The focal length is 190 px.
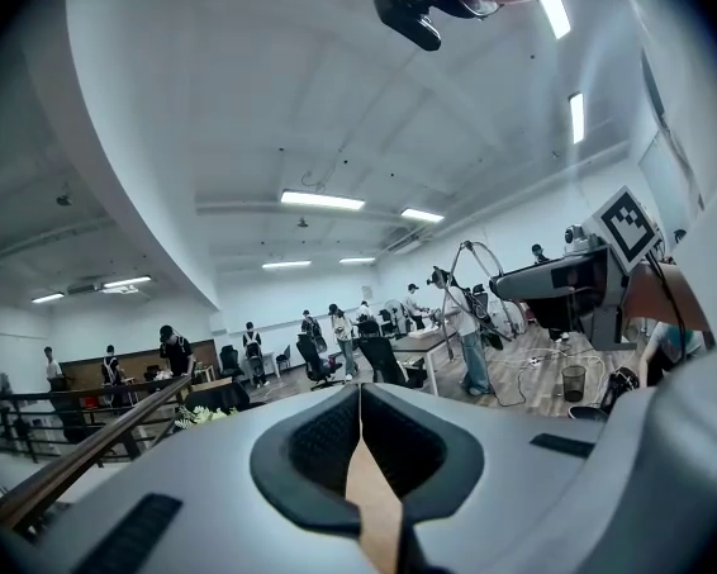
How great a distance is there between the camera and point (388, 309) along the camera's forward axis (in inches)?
280.20

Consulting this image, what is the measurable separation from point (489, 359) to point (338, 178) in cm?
418.4

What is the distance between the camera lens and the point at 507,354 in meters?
2.71

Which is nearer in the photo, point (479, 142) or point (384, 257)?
point (479, 142)

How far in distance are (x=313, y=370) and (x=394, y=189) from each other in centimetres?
409.5

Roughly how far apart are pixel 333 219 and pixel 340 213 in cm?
48.2

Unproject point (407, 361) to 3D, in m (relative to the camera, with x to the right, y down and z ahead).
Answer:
(0.572, 0.871, 2.099)

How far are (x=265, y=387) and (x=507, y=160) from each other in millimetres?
7992

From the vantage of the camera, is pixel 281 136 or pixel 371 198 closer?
pixel 281 136

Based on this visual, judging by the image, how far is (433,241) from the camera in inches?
220.90

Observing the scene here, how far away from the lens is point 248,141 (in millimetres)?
1955

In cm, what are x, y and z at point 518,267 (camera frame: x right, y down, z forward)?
(380.7, -48.2, 378.4)

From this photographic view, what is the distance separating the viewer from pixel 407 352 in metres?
2.05

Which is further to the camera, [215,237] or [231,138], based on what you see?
[215,237]

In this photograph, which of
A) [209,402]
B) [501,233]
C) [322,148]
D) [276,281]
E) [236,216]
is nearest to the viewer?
[209,402]

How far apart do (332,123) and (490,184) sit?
3.79 meters

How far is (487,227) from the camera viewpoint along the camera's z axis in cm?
433.4

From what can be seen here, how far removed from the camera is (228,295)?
481.2 cm

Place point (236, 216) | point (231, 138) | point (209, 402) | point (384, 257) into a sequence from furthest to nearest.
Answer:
point (384, 257), point (236, 216), point (231, 138), point (209, 402)

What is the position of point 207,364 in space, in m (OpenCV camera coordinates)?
(-4.142, 2.090, 4.159)

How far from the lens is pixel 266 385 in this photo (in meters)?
4.18

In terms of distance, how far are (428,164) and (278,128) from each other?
9.297 ft

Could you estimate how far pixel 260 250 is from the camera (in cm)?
473.5
